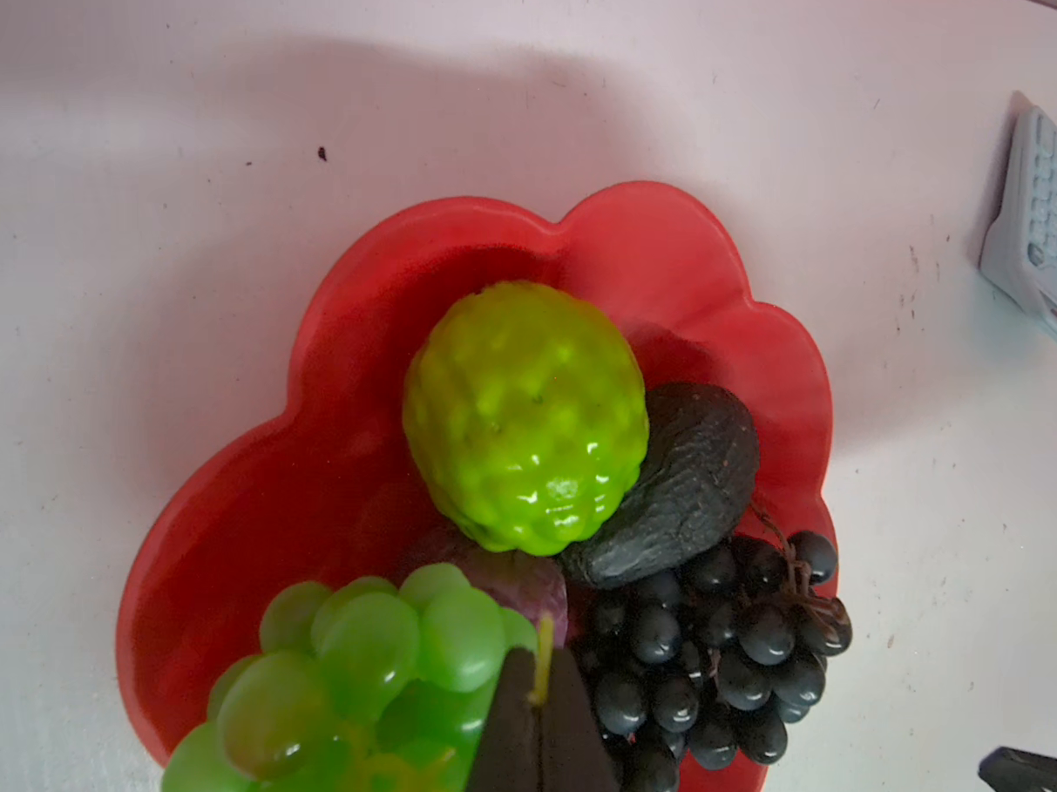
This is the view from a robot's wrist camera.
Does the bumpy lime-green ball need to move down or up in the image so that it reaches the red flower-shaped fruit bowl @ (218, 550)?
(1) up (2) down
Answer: (2)
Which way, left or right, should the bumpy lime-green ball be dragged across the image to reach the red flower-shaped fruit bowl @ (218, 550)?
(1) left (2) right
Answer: (1)
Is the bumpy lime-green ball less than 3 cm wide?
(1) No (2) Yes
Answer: (1)
